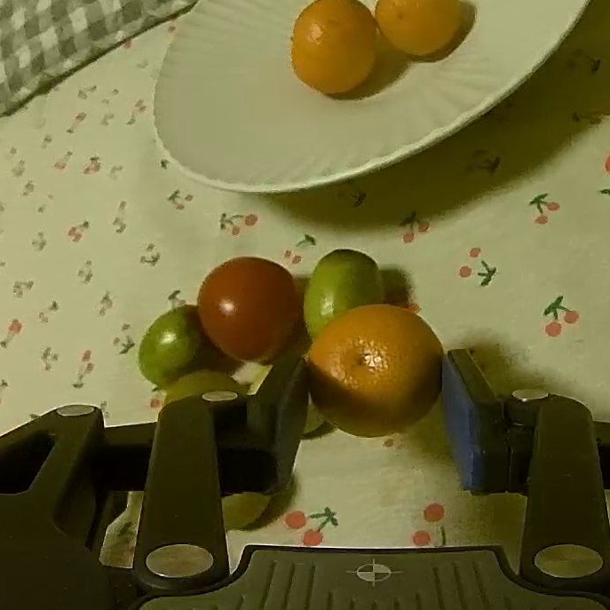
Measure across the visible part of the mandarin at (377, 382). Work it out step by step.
True size ≈ 2.8 cm
Opposite edges: (369, 305), (384, 436)
Size in pixels = √((384 − 369)² + (436 − 305)²) = 132 px
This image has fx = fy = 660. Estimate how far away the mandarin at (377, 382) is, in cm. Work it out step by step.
Distance from the camera = focal length × true size / size in pixels = 660 × 2.8 / 132 = 14.0 cm
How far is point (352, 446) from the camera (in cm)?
19.6
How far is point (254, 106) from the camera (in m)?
0.287
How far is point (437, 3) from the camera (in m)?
0.261
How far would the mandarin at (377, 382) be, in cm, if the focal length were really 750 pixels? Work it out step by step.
Distance from the camera = focal length × true size / size in pixels = 750 × 2.8 / 132 = 15.9 cm
